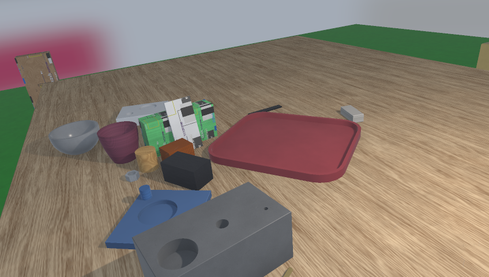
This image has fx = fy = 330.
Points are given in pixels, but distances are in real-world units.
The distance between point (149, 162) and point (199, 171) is 0.112m.
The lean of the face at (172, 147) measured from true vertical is 90 degrees.
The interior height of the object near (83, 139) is 0.039m.
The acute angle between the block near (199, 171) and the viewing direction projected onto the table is 55 degrees.
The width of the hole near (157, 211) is 0.053m.
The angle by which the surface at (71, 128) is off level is 83 degrees.
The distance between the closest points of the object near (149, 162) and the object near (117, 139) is 0.023m.
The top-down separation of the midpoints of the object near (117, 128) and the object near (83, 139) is 0.123m.
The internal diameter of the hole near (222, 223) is 0.014m.
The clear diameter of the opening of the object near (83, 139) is 0.084m.
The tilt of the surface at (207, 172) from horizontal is 90 degrees.
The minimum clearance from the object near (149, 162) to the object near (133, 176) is 0.010m.
